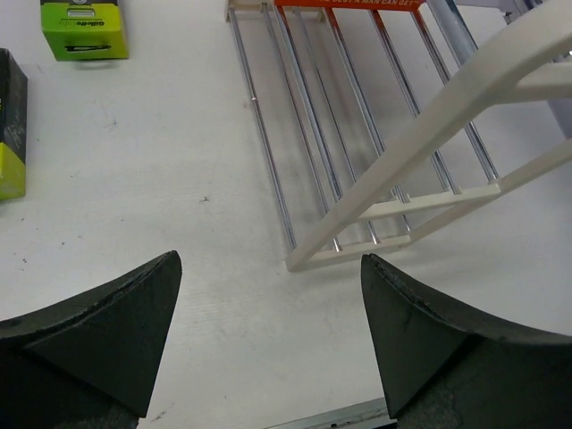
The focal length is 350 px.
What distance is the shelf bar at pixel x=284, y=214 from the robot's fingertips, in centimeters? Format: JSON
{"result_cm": 34.0}
